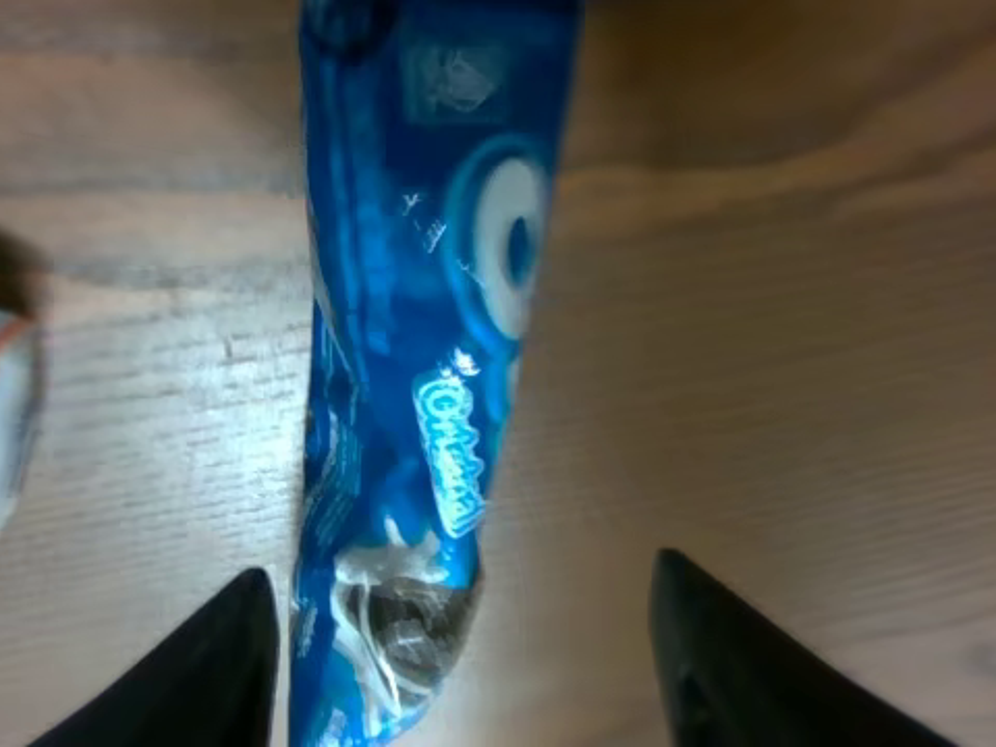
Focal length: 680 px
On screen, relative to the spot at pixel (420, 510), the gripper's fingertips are lower.
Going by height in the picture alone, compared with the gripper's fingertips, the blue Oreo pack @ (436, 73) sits higher.
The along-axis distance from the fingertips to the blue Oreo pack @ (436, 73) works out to 31 mm.
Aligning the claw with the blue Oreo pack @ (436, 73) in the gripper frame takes 1 mm left and 70 mm up.
